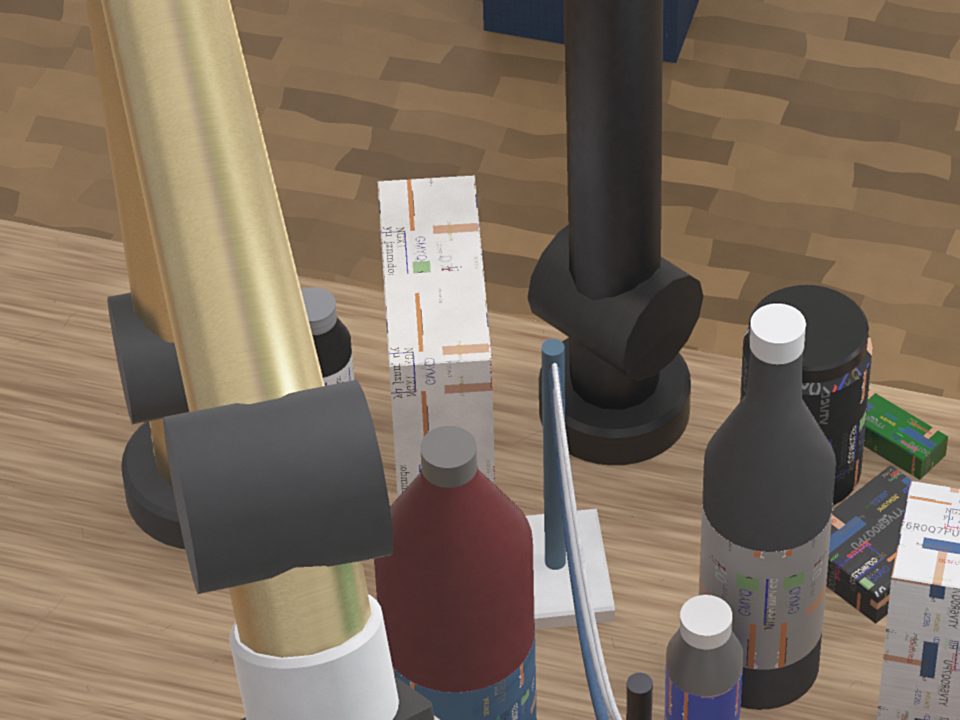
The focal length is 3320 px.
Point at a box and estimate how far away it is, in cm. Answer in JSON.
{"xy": [435, 317], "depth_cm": 198.6}
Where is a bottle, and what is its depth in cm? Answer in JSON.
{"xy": [704, 664], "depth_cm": 193.1}
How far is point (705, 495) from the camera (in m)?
1.92
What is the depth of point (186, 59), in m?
1.58
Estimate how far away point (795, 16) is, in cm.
377.9
